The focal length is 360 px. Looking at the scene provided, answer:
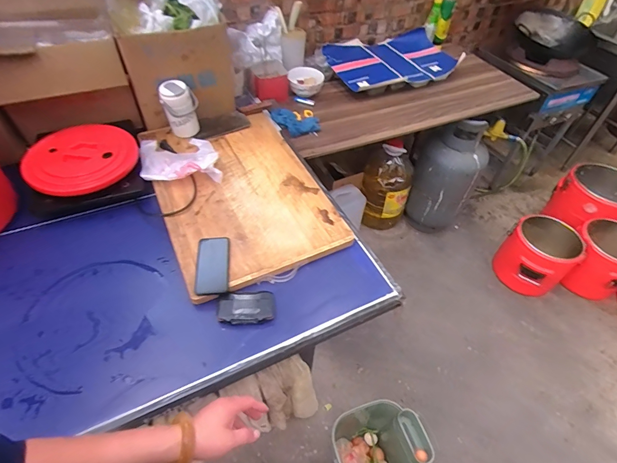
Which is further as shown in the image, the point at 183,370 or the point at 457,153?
the point at 457,153

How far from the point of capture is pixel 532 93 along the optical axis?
161.7 cm

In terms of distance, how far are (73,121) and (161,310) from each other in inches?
28.86

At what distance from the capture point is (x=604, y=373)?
1522mm

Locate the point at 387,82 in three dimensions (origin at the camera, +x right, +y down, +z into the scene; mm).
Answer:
(339, -636, 1524)

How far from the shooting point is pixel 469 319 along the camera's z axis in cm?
171.6

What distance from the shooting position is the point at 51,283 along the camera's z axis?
0.87 metres

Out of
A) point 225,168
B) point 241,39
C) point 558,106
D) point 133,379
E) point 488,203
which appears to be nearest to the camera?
point 133,379

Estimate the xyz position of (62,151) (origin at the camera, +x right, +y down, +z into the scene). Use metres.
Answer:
(-0.717, -0.233, 1.039)

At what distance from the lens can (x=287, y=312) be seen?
81.5 centimetres

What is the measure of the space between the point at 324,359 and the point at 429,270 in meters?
0.76

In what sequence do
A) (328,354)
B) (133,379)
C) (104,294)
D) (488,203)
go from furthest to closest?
(488,203) > (328,354) > (104,294) > (133,379)

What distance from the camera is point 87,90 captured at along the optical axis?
1.07 metres

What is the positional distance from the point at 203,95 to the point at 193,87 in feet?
0.13

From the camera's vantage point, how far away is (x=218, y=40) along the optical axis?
3.590 ft

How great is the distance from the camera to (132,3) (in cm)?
115.3

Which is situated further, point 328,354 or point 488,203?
point 488,203

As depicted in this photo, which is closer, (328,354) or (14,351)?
(14,351)

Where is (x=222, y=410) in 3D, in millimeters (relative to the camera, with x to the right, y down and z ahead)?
(-120, 249, 495)

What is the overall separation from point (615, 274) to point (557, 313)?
29.7cm

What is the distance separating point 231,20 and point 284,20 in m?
0.22

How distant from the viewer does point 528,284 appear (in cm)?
165.7

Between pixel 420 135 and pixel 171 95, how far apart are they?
181.1cm
